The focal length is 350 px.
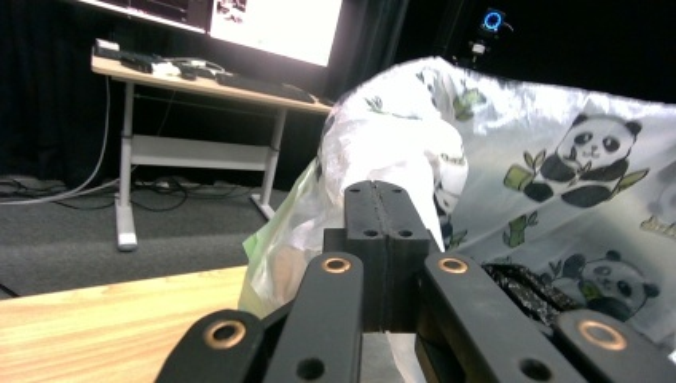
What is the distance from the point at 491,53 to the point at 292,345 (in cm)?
147.5

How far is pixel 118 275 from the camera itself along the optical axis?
1.33 metres

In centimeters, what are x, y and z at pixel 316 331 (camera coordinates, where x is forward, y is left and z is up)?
(5.4, 0.3, -2.2)

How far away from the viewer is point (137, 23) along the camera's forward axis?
1528 millimetres

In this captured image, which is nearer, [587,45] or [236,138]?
[587,45]

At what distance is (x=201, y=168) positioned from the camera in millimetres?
2111

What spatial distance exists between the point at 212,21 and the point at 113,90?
565 millimetres

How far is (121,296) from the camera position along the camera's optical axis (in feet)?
1.45

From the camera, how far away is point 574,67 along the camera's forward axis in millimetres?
1112

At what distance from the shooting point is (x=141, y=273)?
1.36 meters

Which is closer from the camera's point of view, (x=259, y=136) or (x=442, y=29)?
(x=442, y=29)

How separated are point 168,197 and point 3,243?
72.0 centimetres

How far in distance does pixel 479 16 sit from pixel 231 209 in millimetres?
1545

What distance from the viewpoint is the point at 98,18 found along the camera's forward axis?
4.871ft

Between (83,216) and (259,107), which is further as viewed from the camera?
(259,107)

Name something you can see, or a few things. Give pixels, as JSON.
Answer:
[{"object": "bag", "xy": [557, 160]}]

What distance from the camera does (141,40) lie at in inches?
61.97

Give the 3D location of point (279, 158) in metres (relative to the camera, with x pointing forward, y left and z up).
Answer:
(2.255, 0.382, 0.219)
